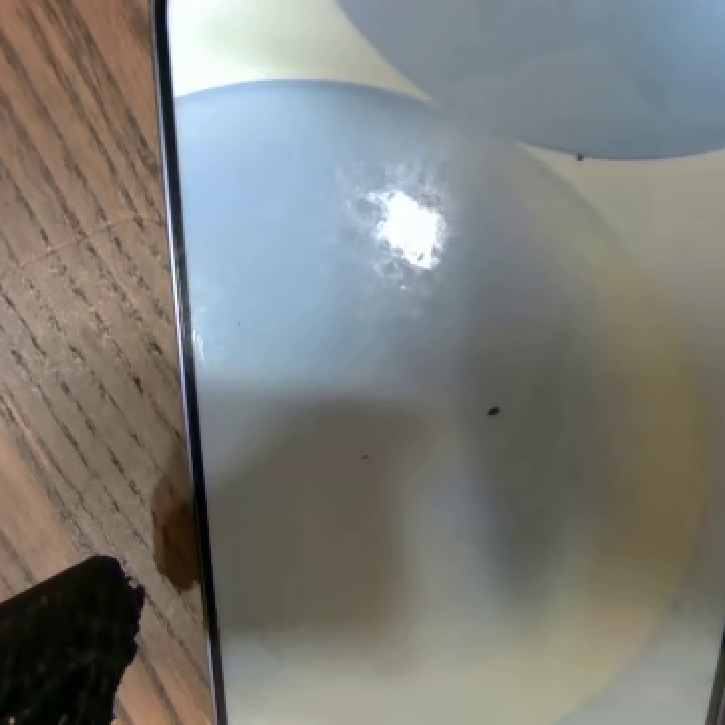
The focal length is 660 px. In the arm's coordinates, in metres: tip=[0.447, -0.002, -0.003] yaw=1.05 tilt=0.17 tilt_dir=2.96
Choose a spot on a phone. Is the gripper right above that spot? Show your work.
Phone: pixel (500, 188)
Spot straight below the gripper: (444, 594)
Gap right in the picture ≈ 0.005 m
Gap up in the picture ≈ 0.057 m
Picture right, in the arm's axes = (cos(yaw), sin(yaw)) = (cos(1.05), sin(1.05)) = (0.498, 0.867)
Picture up, in the arm's axes = (-sin(yaw), cos(yaw)) = (-0.867, 0.498)
Move = gap right · picture right + gap up · picture up = 0.005 · (0.498, 0.867) + 0.057 · (-0.867, 0.498) = (-0.047, 0.033) m
Target = tip + move = (0.447, -0.002) + (-0.047, 0.033) = (0.400, 0.031) m
Length of the move = √((-0.047)² + 0.033²) = 0.057 m
Lined up (within 0.02 m)? 0.057 ≥ 0.02, so no
